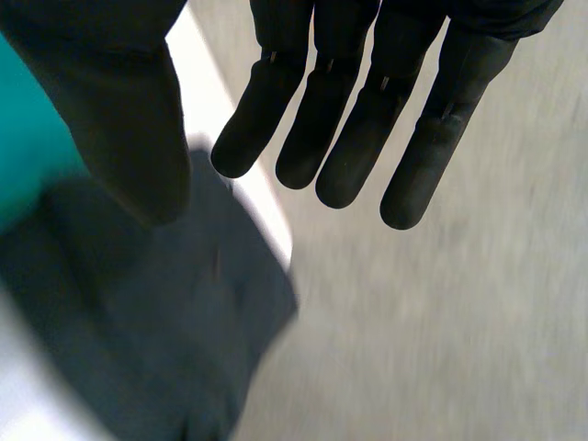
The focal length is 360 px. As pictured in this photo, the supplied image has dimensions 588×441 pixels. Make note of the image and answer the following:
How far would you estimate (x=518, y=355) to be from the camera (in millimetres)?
623

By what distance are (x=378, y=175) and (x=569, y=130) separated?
0.27 meters

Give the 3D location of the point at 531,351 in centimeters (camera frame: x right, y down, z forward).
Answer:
(41.3, 23.0, 61.5)

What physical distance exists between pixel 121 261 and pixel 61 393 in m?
0.09

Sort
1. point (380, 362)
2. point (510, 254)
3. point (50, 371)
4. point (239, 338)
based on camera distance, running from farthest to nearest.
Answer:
point (380, 362)
point (510, 254)
point (239, 338)
point (50, 371)

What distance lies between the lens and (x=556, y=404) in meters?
0.63

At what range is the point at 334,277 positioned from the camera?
0.67 m

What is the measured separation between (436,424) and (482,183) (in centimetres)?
49.3

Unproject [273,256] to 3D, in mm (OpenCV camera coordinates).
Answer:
(-19, 43, 400)

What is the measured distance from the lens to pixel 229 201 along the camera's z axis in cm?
36.0

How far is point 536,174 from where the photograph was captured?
0.53 meters

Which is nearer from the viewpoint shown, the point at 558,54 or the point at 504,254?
the point at 558,54

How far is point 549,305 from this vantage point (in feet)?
1.91

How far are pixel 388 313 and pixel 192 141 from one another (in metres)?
0.46

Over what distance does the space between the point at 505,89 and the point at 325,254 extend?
14.79 inches

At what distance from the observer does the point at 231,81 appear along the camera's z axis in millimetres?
600

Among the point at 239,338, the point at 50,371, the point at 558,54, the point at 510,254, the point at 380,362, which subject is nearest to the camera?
the point at 50,371

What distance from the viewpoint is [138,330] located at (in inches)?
9.08

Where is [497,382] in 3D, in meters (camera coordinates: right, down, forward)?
(0.375, 0.300, 0.650)

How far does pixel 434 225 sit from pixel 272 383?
0.49 meters

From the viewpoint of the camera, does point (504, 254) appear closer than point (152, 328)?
No

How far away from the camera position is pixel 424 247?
607mm

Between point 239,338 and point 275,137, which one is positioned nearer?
point 239,338
